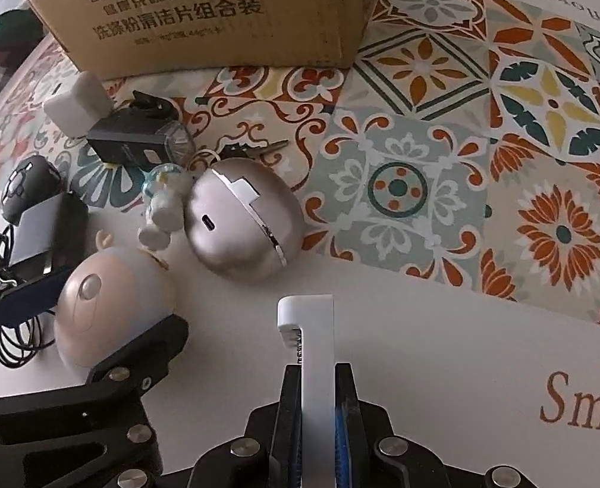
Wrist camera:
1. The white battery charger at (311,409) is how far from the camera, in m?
0.089 meters
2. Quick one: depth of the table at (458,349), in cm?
14.4 centimeters
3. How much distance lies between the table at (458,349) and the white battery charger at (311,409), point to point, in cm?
8.6 centimeters
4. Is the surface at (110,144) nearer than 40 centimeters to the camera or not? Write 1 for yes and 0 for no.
1
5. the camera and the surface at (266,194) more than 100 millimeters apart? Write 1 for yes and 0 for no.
1
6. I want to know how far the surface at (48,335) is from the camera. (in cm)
18.3 centimeters
